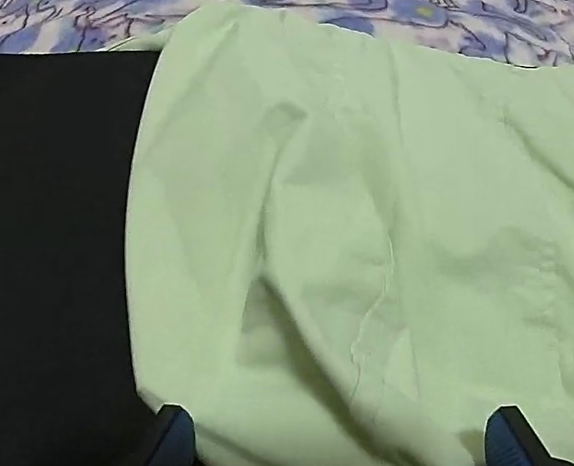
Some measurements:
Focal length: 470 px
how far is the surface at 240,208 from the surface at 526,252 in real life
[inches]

4.2 inches

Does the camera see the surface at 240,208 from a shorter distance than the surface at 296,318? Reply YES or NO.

NO

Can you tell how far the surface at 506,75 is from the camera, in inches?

9.3 inches

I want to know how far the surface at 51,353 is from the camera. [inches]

5.3 inches

